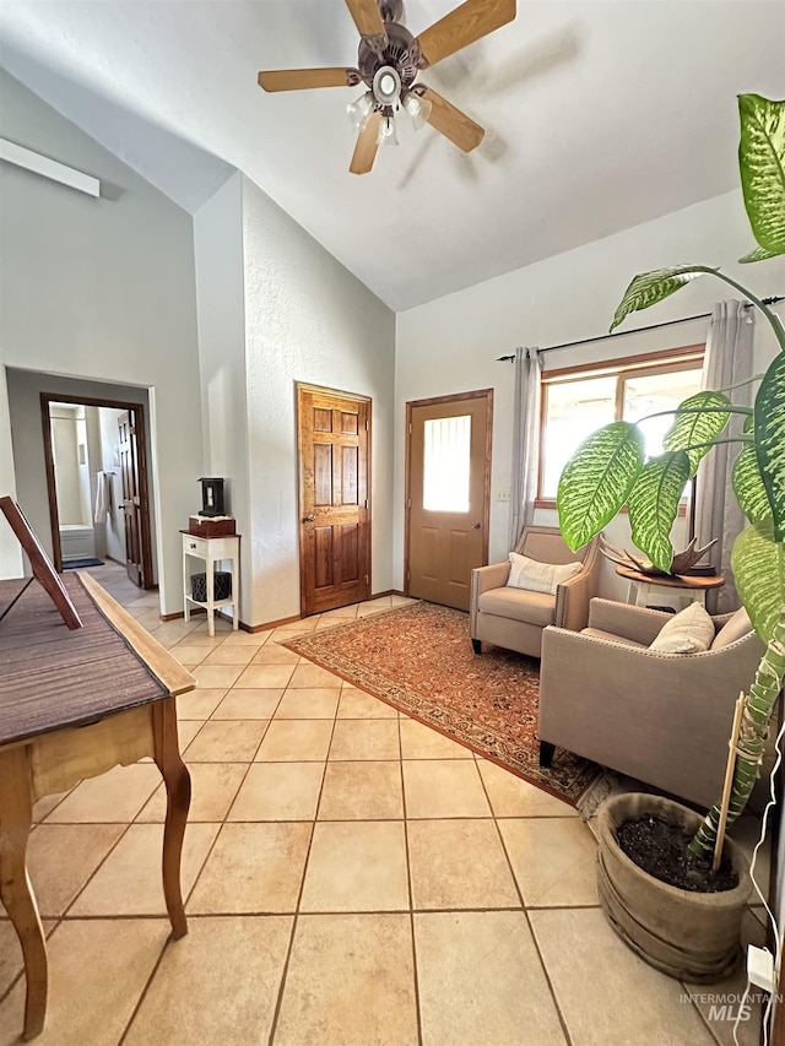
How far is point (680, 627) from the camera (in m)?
1.614
